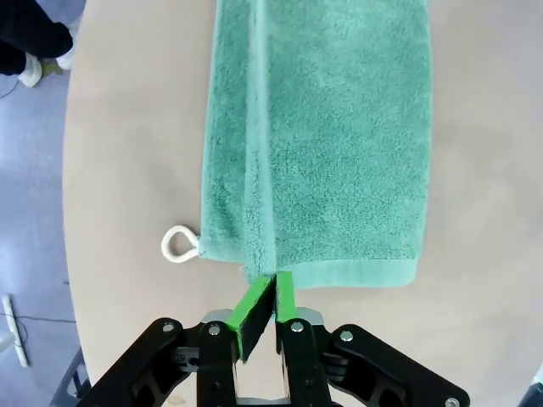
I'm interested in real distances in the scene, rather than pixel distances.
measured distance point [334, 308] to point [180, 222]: 14.0 cm
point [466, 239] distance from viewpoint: 23.2 cm
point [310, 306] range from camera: 23.5 cm
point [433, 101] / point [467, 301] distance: 18.7 cm
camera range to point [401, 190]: 21.2 cm
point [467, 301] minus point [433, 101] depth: 3.5 cm
